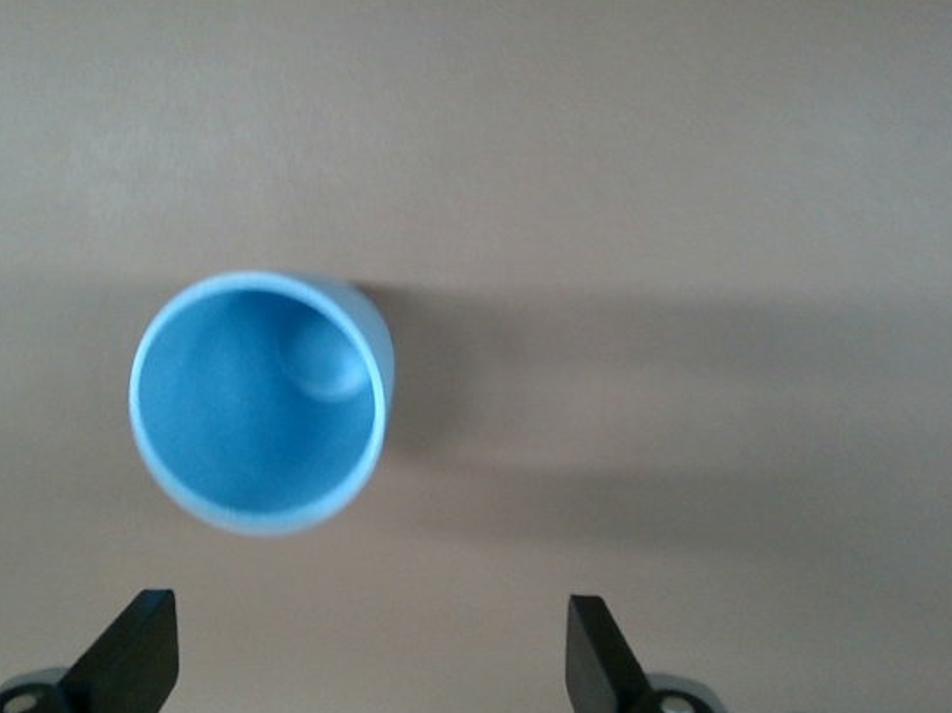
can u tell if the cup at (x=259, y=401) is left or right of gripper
left
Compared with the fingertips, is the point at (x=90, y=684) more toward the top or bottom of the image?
bottom
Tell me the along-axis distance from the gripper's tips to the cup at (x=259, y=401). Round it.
around 12 cm
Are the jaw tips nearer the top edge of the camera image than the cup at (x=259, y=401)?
no
